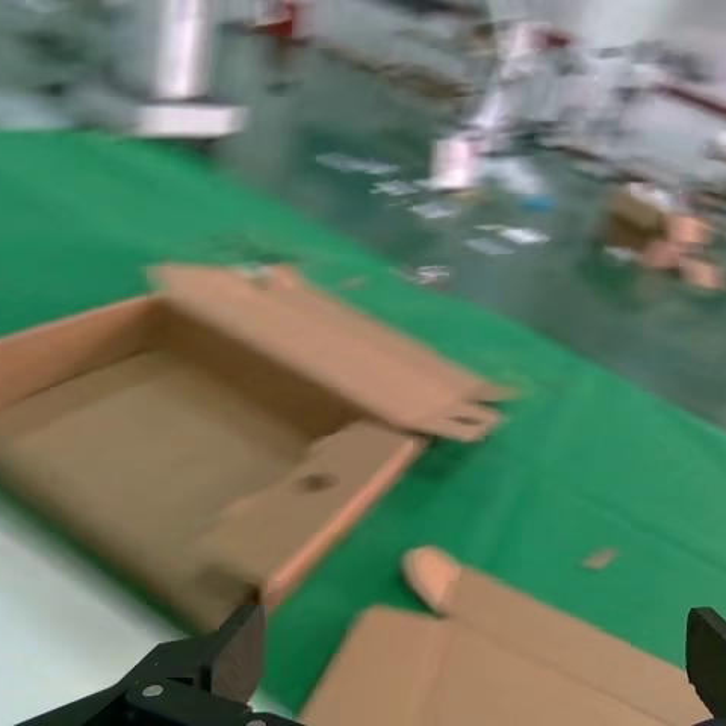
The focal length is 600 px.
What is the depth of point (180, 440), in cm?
42.3
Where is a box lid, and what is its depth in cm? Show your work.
Position in the image: (331, 348)
Edges: (179, 264), (488, 430)
Apparent span = √((488 - 179)² + (430 - 264)²) = 351 px
Actual span ≈ 32.9 cm
Distance = focal length · actual span / apparent span = 600 · 32.9 / 351 = 56.2 cm
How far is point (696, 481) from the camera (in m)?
0.621
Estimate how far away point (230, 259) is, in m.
0.691
